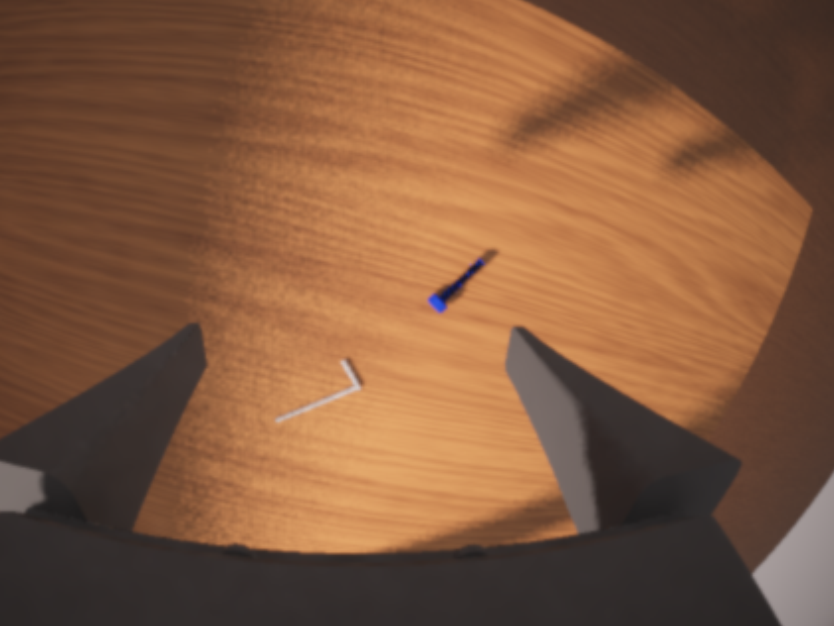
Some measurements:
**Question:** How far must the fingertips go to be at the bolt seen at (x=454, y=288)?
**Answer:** 0.112 m

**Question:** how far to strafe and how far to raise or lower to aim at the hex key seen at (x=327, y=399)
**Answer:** 0.018 m to the left, 0.091 m down

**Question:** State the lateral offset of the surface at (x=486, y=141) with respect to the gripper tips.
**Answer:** 0.068 m to the right

